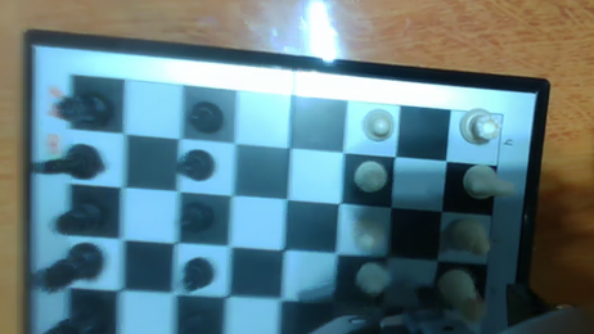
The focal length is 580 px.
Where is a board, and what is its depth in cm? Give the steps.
Pixel: (288, 147)
Edge pixels: (25, 213), (532, 218)
Size in the image = sqrt((532 - 25)^2 + (218 - 213)^2) = 507 px
Real size: about 21.6 cm
Depth = focal length * real size / size in the image = 580 * 21.6 / 507 = 24.7 cm
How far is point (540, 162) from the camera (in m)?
0.26
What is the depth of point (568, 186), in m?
0.27
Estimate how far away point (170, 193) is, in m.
0.24
